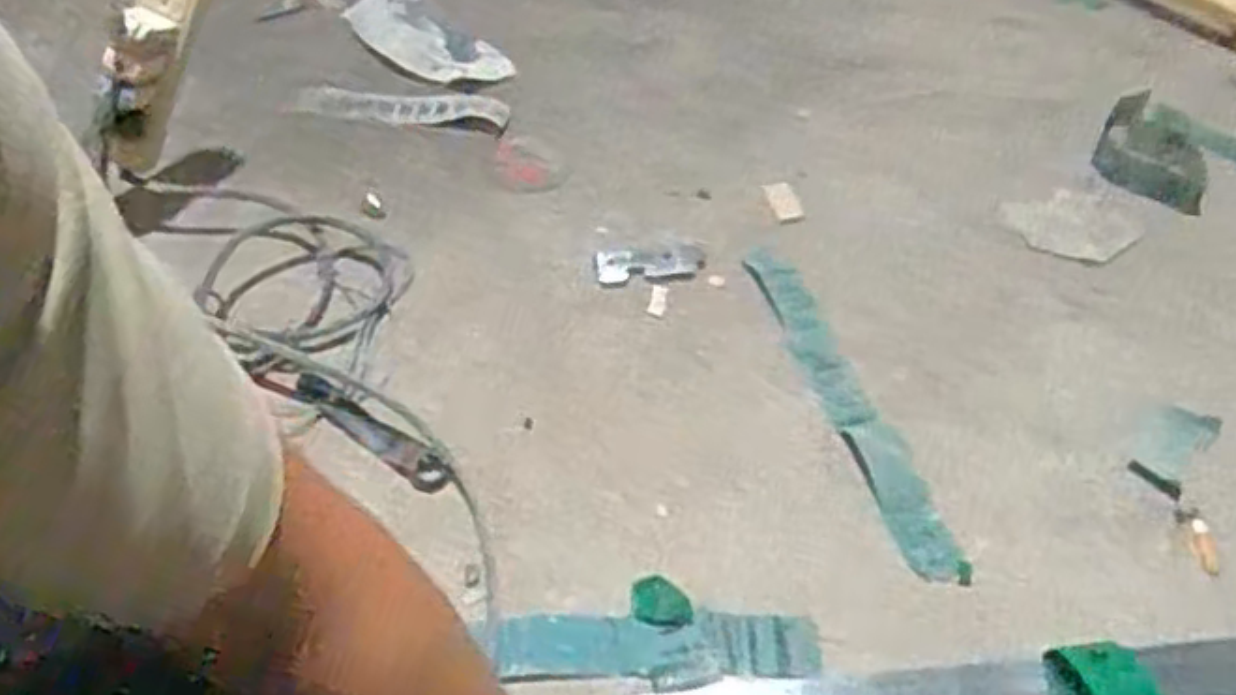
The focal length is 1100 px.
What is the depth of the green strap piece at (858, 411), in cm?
86.5
